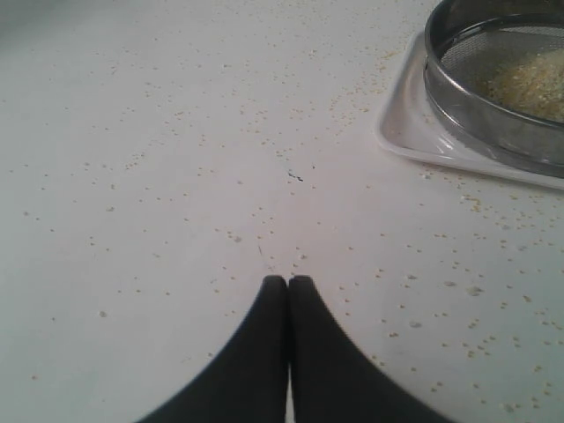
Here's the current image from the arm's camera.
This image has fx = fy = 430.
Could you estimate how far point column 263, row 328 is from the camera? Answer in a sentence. Seen from the camera, point column 263, row 328 lies at a depth of 3.4 inches.
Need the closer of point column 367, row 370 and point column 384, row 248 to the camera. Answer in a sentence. The nearer to the camera, of point column 367, row 370 and point column 384, row 248, is point column 367, row 370.
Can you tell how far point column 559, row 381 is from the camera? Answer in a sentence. Point column 559, row 381 is at a depth of 8.4 inches.
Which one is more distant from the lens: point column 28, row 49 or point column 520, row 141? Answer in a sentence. Between point column 28, row 49 and point column 520, row 141, the more distant from the lens is point column 28, row 49.
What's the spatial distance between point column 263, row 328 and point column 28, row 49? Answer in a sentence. Going straight from point column 263, row 328 to point column 28, row 49 covers 21.5 inches.
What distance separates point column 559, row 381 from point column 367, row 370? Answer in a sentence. Between point column 559, row 381 and point column 367, row 370, the distance is 7.8 inches.
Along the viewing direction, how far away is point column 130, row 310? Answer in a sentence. Point column 130, row 310 sits 10.3 inches from the camera.
